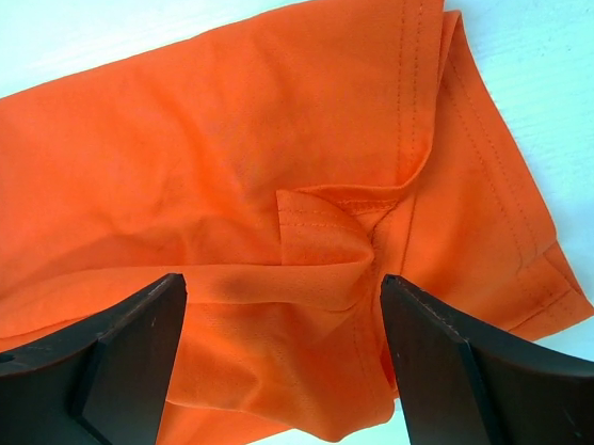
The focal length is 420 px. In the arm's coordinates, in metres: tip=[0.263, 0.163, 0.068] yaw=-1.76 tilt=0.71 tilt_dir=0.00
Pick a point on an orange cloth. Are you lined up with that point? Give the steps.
Orange cloth: at (292, 155)
Going straight down, the gripper lands at: (289, 269)
Error right in the image ≈ -0.004 m
Error up in the image ≈ 0.046 m
Image right, in the arm's axes = (cos(yaw), sin(yaw)) = (cos(-1.76), sin(-1.76)) = (-0.188, -0.982)
Image up, in the arm's axes = (-sin(yaw), cos(yaw)) = (0.982, -0.188)
Move = error right * image right + error up * image up = -0.004 * (-0.188, -0.982) + 0.046 * (0.982, -0.188) = (0.046, -0.005) m
New position = tip + move = (0.263, 0.163) + (0.046, -0.005) = (0.309, 0.158) m
Length of the move = sqrt(0.046^2 + (-0.005)^2) = 0.046 m
Lined up (within 0.02 m)? 0.046 >= 0.02, so no
